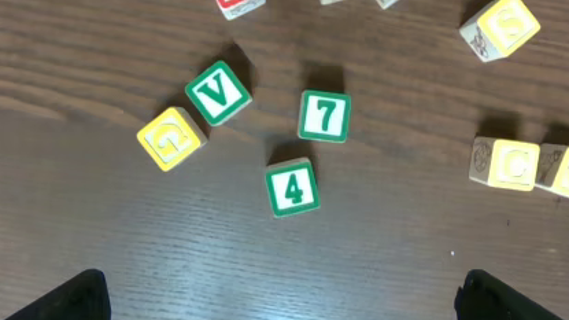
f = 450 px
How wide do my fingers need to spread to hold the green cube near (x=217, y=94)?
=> approximately 3 cm
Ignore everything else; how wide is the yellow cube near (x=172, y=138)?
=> approximately 3 cm
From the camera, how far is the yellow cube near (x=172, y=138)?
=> approximately 28 cm
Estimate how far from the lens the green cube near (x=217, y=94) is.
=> approximately 28 cm
